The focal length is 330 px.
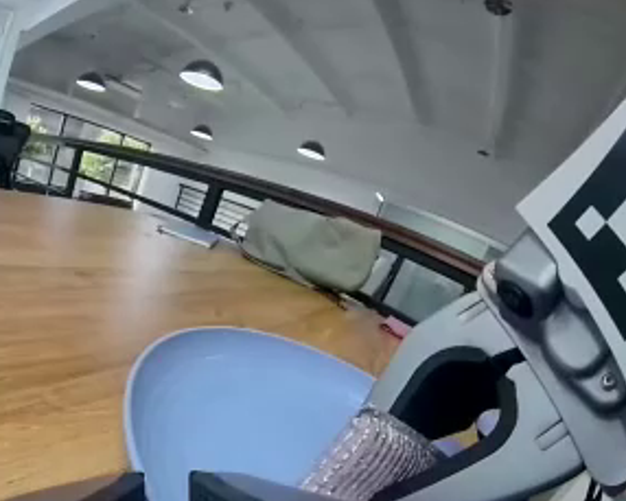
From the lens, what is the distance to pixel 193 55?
474.3 centimetres

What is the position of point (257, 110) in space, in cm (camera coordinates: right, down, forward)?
(-87.6, -256.5, 596.1)

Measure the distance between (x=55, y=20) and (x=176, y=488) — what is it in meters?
3.719

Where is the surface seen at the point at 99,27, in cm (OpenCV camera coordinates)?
(-271.0, -347.4, 379.5)

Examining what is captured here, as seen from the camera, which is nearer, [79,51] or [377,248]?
[377,248]

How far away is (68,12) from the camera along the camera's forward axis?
6.735ft

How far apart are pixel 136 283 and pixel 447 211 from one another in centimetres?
591.4

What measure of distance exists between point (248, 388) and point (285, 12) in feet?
15.020

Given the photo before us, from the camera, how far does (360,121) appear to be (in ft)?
19.094

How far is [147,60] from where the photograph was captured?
465.9cm

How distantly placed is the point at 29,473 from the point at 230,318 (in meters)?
0.299

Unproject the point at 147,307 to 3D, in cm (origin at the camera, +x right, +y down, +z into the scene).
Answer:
(-16.2, 5.5, 29.8)

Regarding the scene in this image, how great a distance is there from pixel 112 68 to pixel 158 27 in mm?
1344

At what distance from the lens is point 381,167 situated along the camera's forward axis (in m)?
5.849

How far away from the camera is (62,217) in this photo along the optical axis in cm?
49.9

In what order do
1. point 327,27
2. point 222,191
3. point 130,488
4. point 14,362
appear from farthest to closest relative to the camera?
point 327,27 → point 222,191 → point 14,362 → point 130,488

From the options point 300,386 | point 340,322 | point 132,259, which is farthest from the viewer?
point 340,322

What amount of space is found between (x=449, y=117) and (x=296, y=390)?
5.627m

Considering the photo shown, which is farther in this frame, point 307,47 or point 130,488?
point 307,47

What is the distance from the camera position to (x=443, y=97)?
4.668 m

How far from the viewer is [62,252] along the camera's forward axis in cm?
33.5

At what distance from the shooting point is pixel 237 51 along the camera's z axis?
15.230 feet

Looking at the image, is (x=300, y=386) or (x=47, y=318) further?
(x=300, y=386)
